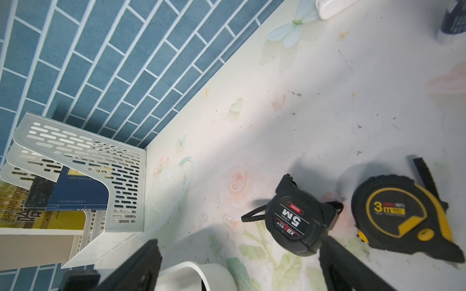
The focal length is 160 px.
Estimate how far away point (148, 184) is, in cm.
50.5
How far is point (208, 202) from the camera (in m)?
0.328
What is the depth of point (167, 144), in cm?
50.4
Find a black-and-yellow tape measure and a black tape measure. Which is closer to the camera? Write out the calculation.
Black-and-yellow tape measure: at (398, 210), depth ≈ 14.0 cm
Black tape measure: at (300, 218), depth ≈ 17.8 cm
Depths: 14.0 < 17.8
Closer: black-and-yellow tape measure
